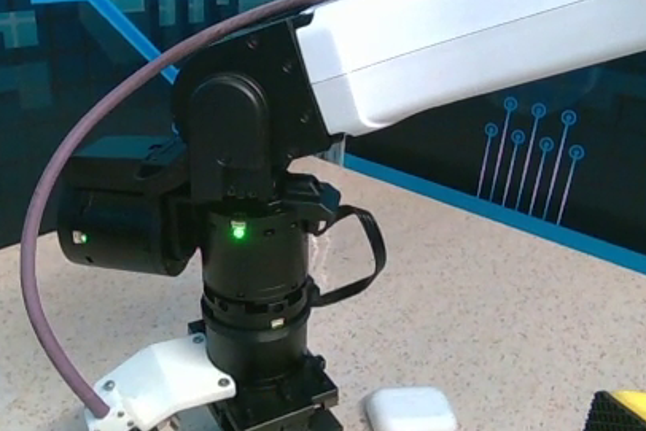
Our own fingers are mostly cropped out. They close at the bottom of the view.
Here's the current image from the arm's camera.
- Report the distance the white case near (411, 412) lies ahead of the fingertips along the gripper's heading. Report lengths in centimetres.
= 25
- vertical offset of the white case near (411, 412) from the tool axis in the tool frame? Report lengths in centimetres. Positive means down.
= +26
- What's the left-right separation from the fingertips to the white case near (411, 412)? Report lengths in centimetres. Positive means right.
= +9
